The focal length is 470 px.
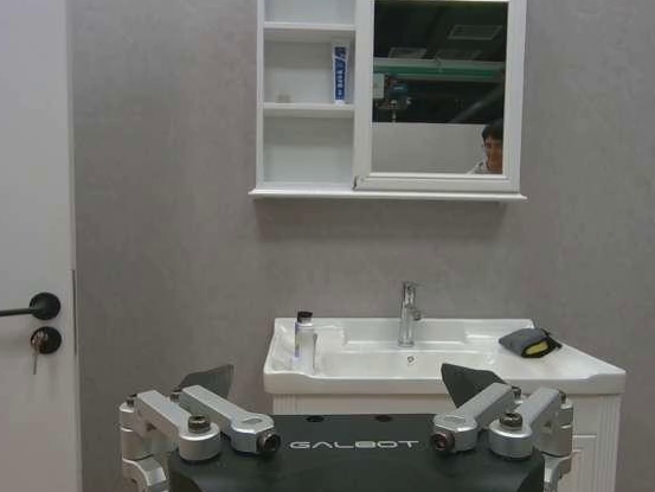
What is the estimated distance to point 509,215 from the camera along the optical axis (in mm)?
1460

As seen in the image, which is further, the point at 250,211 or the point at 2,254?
the point at 250,211

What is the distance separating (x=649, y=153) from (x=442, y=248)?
70.8 cm

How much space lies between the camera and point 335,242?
1.431 meters

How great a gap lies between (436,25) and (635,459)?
59.65 inches

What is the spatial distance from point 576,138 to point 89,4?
150.7 centimetres

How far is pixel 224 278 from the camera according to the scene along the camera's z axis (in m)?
1.418

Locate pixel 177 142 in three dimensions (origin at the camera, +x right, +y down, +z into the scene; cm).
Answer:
(-44.8, -30.6, 139.1)

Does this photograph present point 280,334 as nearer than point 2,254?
No

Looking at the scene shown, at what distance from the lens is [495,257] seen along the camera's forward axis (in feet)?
4.803

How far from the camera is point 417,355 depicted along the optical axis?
133.6 cm

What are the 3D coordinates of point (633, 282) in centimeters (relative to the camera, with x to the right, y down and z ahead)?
(97.0, 11.7, 149.4)

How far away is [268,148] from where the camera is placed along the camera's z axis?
1.404 metres

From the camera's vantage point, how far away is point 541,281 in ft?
4.846

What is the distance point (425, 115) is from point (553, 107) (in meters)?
0.425

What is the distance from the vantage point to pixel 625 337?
4.931 ft

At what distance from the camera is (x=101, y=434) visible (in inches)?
56.16

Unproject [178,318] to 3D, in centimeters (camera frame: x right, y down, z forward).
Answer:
(-45.9, 22.3, 141.7)

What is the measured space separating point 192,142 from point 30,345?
2.461 feet

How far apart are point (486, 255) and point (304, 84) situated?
2.478ft
